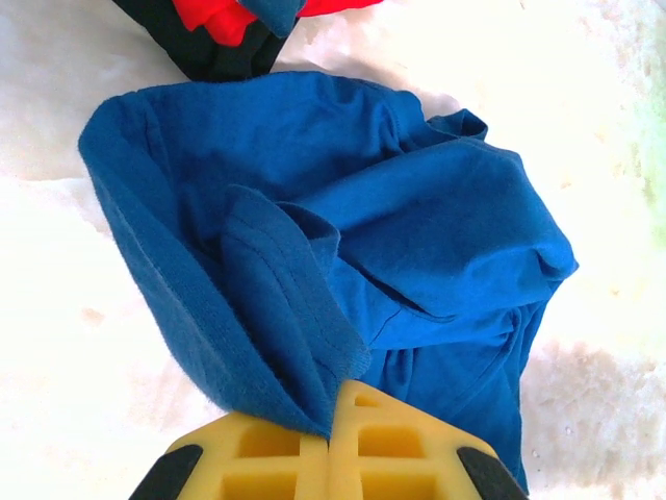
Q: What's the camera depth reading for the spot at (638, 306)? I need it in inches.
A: 17.7 inches
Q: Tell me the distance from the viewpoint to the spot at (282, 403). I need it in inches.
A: 2.9 inches
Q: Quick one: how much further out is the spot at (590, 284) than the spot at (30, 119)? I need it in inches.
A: 8.5 inches
